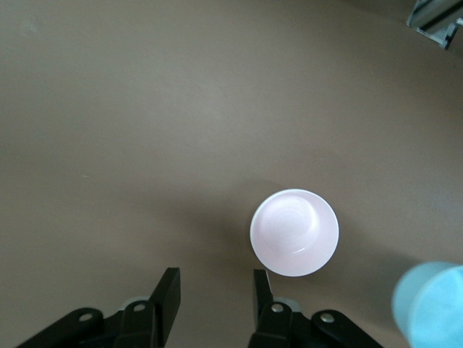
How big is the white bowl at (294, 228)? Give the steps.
Real span ≈ 12.8 cm
Edges: (250, 232), (338, 232)
Span in the image = 338 - 250 = 88 px
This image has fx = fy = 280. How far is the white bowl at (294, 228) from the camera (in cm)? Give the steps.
Distance from the camera = focal length × real span / span in the image = 280 × 12.8 / 88 = 40.7 cm
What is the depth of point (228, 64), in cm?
40.0
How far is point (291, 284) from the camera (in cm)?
42.9
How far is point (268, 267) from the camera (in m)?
0.40
